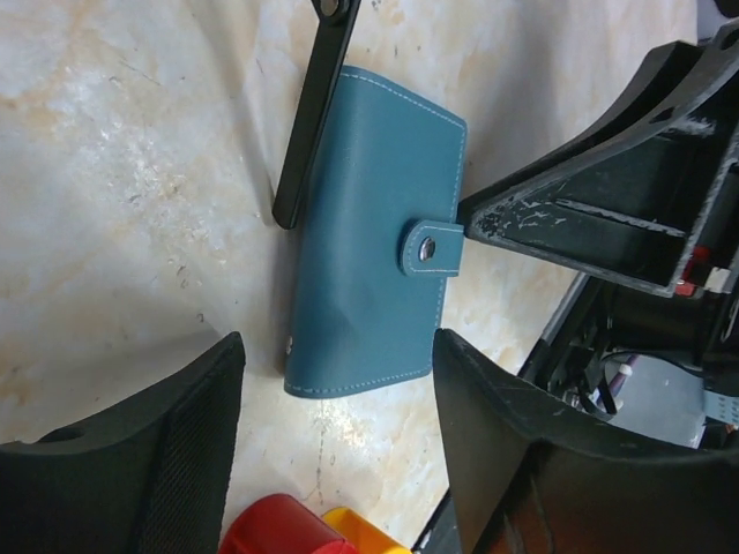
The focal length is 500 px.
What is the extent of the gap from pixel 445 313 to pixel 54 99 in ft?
0.58

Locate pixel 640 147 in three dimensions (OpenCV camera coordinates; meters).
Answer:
(0.104, -0.050, 0.196)

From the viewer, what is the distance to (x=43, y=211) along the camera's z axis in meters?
0.11

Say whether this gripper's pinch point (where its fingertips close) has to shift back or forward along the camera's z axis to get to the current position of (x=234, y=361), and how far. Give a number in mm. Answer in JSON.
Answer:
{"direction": "back", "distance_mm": 24}

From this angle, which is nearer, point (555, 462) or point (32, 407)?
point (555, 462)

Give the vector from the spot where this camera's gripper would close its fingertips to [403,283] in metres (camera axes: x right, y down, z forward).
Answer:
(0.021, -0.017, 0.039)

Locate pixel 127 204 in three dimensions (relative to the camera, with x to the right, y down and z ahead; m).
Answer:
(-0.062, -0.019, 0.125)

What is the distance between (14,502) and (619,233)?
21.2cm

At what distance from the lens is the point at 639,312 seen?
0.34 meters

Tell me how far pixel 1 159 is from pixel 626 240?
210 millimetres

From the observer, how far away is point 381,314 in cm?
18.2

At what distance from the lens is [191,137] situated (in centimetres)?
13.4

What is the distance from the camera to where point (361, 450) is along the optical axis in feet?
0.70

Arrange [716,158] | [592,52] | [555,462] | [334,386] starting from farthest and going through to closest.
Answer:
[592,52]
[716,158]
[334,386]
[555,462]

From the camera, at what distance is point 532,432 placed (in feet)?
0.25

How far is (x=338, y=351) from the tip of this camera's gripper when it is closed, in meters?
0.02

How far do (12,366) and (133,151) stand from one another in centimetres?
5.9

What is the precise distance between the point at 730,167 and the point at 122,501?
0.22 meters

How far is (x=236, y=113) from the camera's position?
0.14 m

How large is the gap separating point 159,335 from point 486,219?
0.13 meters

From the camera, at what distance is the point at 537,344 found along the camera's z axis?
32.4cm

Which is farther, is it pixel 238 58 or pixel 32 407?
pixel 238 58

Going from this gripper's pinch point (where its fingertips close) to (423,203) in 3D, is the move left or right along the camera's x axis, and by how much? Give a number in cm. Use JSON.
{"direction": "right", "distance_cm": 2.8}

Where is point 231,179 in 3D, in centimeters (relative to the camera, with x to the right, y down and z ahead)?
(-4.1, -2.9, 14.5)

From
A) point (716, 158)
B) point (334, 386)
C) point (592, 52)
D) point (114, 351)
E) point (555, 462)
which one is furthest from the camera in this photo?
point (592, 52)

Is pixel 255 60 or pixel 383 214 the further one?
pixel 383 214

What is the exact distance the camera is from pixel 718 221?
0.20m
